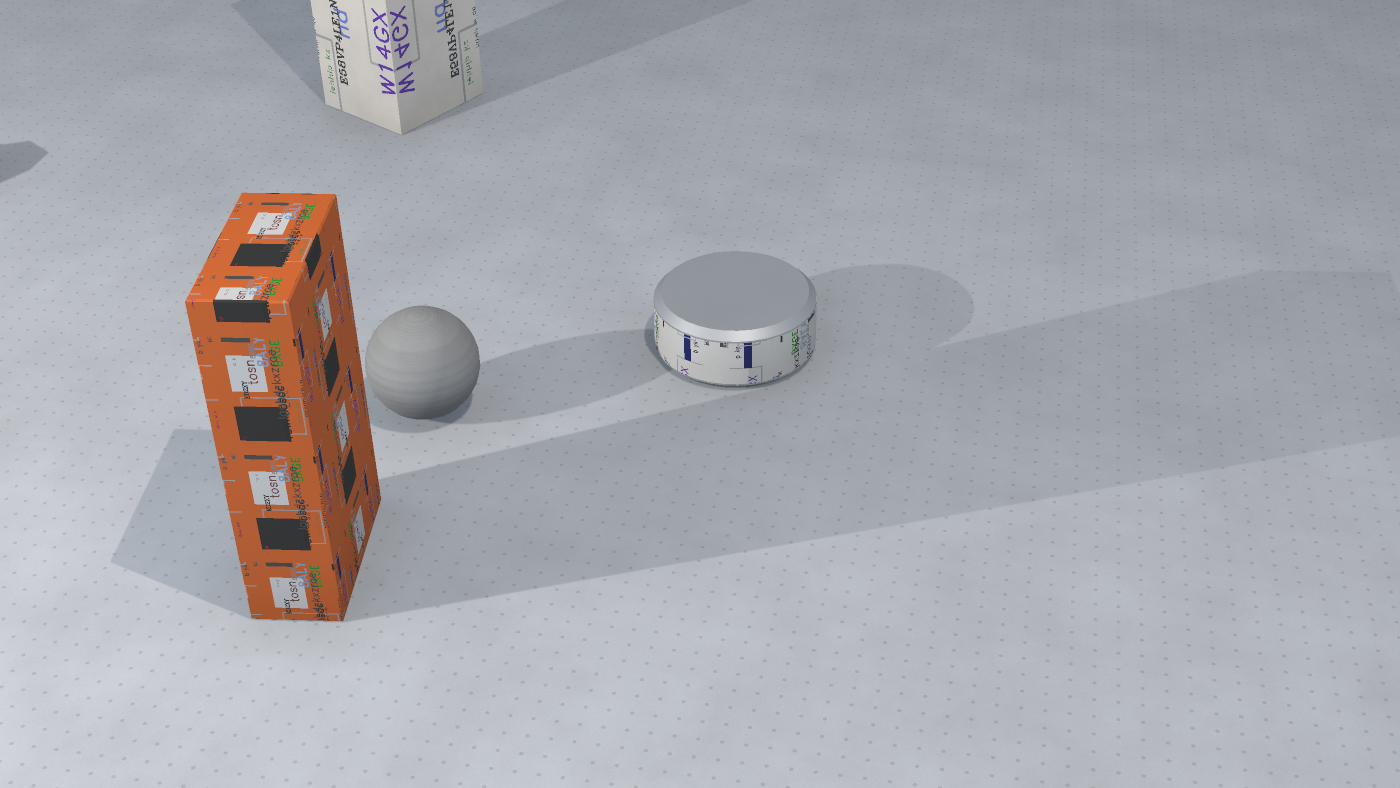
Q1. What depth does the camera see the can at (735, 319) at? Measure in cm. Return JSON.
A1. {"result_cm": 93.4}

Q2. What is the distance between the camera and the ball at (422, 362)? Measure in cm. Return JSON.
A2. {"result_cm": 89.1}

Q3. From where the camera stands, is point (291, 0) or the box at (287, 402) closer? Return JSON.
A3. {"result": "box at (287, 402)"}

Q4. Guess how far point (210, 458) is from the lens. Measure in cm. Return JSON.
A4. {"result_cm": 90.4}

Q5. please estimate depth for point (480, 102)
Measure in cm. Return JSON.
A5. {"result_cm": 121.3}

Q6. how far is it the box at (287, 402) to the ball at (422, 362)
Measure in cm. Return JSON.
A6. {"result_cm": 15.7}

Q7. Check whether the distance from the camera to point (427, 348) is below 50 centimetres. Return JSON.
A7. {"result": false}

